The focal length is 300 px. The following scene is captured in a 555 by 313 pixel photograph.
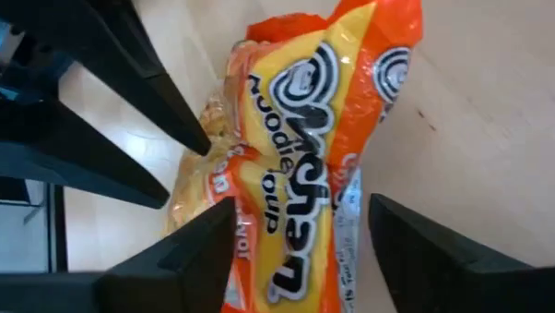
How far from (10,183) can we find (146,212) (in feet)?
0.67

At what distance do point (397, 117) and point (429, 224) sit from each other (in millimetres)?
55

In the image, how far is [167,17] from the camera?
22.8cm

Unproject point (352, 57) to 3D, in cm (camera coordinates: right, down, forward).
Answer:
(1.9, -2.5, 7.8)

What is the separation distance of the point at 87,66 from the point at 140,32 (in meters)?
0.03

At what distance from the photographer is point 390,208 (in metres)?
0.09

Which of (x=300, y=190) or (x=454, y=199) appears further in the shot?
(x=454, y=199)

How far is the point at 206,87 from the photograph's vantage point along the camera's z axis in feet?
0.62

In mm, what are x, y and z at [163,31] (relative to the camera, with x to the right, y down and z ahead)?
(-86, -94, 226)

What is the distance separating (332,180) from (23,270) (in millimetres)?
320

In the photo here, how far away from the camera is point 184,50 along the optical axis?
0.21 m

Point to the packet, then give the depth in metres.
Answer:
[312, 131], 0.084 metres

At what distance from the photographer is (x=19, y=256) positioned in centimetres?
27.8

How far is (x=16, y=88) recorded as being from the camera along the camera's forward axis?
1.003ft

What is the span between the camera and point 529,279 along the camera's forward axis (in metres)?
0.05

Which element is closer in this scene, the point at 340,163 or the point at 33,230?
the point at 340,163

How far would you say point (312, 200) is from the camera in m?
0.08

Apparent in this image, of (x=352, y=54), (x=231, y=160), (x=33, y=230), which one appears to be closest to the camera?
(x=352, y=54)
